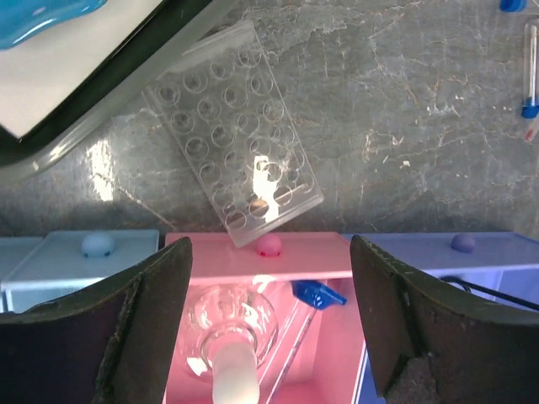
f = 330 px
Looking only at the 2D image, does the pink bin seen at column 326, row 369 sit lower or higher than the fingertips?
In the 2D image, the pink bin seen at column 326, row 369 appears lower than the fingertips.

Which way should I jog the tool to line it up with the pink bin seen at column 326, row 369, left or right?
Going by the photo, right.

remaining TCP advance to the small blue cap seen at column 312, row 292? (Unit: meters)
0.029 meters more.

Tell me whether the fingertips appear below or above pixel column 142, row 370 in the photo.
The fingertips appear above pixel column 142, row 370 in the photo.

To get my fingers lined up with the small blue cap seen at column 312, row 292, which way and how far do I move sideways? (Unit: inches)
Roughly 1.2 inches right.

